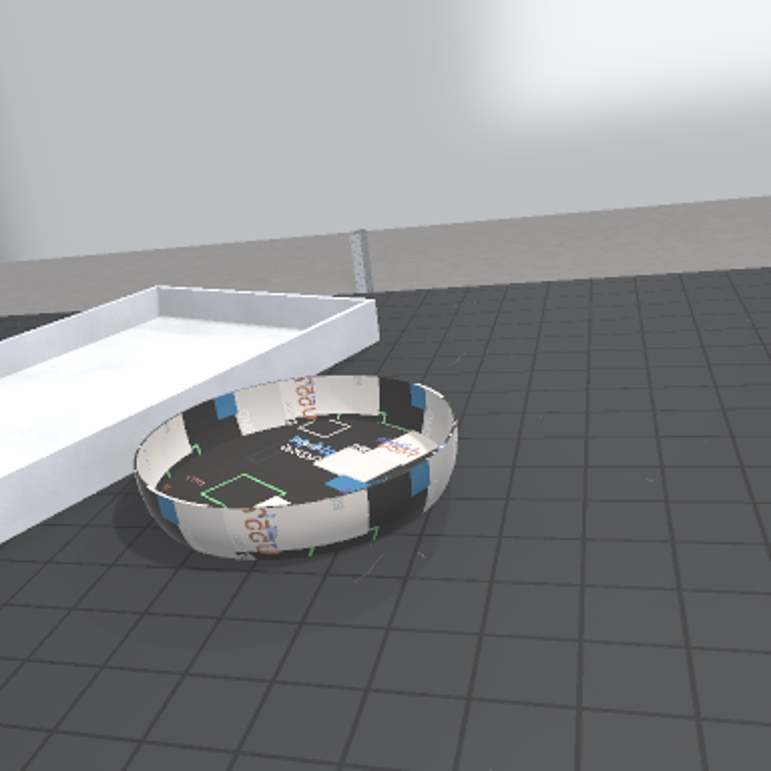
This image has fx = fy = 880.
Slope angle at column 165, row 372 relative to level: 0 degrees
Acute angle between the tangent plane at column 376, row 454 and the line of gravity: 90 degrees
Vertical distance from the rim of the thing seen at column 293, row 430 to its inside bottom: 19 millimetres
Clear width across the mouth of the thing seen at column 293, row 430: 117 millimetres
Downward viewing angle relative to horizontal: 20 degrees
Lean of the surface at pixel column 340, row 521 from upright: 8 degrees
